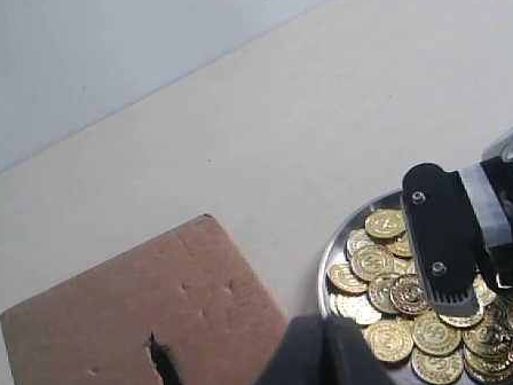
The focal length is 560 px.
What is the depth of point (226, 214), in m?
0.512
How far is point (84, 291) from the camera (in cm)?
32.4
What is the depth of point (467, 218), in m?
0.312
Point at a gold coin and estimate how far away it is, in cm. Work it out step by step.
Pixel: (437, 370)
Opposite edges: (413, 366), (462, 370)
Span in the image = sqrt((462 - 413)**2 + (370 - 366)**2) = 49 px
Physical span ~ 3.2 cm
Depth = focal length * physical span / span in the image = 560 * 3.2 / 49 = 36.6 cm
